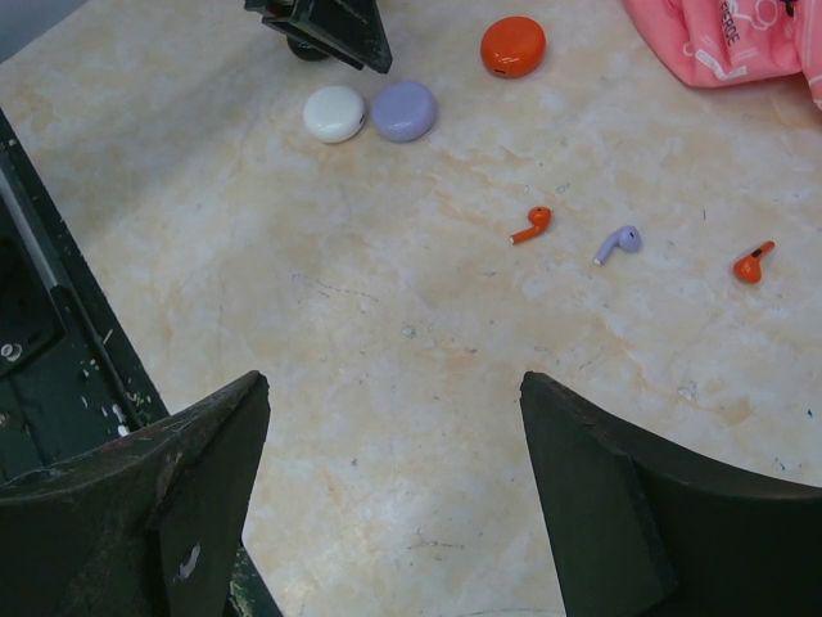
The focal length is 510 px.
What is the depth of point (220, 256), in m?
0.38
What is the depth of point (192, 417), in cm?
10.4
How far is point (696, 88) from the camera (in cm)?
35.4
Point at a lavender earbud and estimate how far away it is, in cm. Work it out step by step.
Location: (619, 241)
Edges: (599, 250), (639, 235)
Apparent span = √((639 - 599)² + (250 - 235)²) = 43 px
Actual span ≈ 2.6 cm
Depth = focal length · actual span / apparent span = 510 · 2.6 / 43 = 30.8 cm
